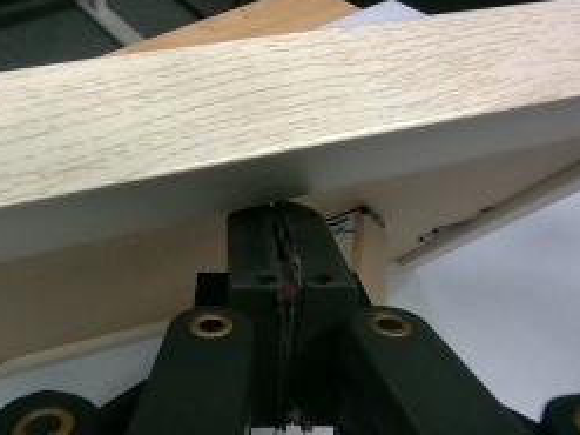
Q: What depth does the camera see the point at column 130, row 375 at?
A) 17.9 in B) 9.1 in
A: B
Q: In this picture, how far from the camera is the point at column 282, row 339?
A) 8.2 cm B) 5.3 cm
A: A
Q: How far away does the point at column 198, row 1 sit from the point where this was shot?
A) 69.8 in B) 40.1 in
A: A
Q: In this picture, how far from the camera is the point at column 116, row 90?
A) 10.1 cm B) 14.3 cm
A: A
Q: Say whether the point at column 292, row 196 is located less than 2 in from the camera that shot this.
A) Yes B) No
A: B
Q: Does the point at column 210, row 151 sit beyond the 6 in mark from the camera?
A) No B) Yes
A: A
